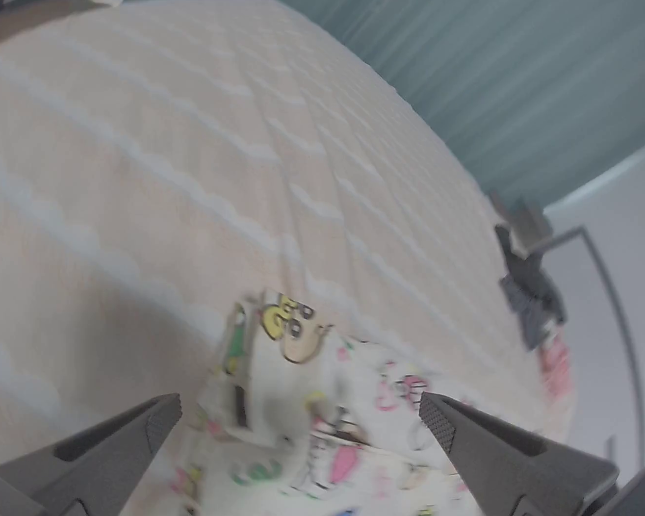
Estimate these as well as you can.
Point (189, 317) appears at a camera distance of 5 in.
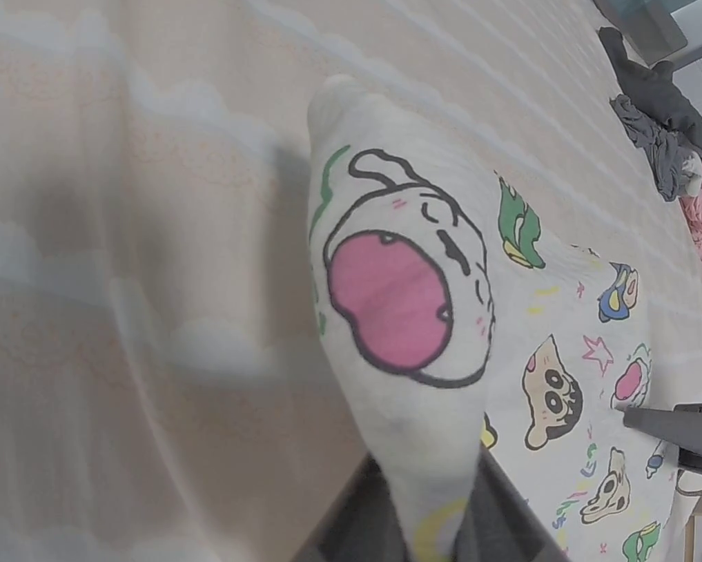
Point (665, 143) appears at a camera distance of 21 in.
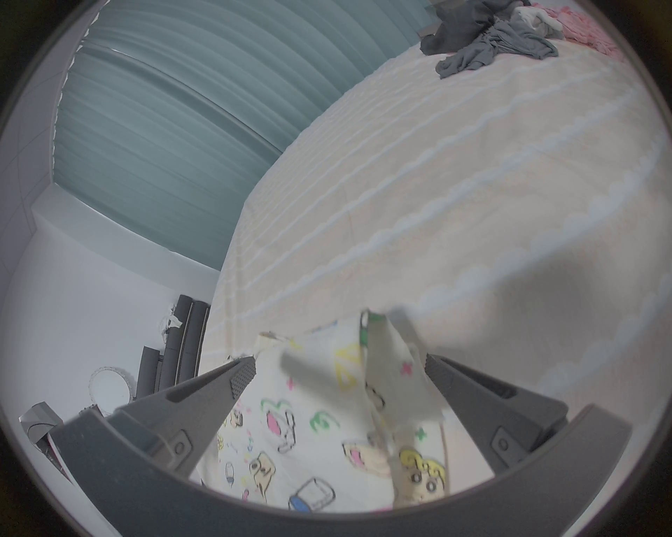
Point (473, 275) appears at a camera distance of 4 in.
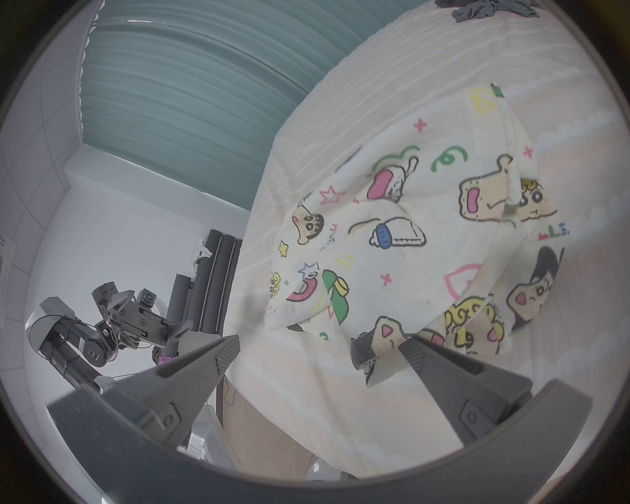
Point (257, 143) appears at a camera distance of 56 in.
